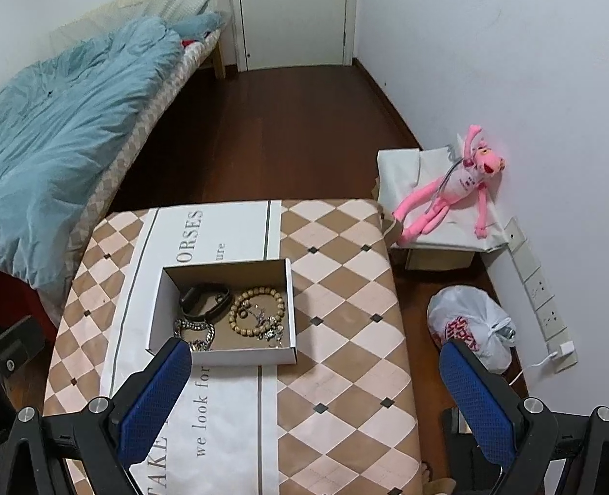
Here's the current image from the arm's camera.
distance camera to pixel column 197, row 242 (metres):
0.49
pixel column 317, row 100 distance from lens (metres):
1.73
distance between pixel column 317, row 100 and pixel column 68, row 249 (metres):
1.65
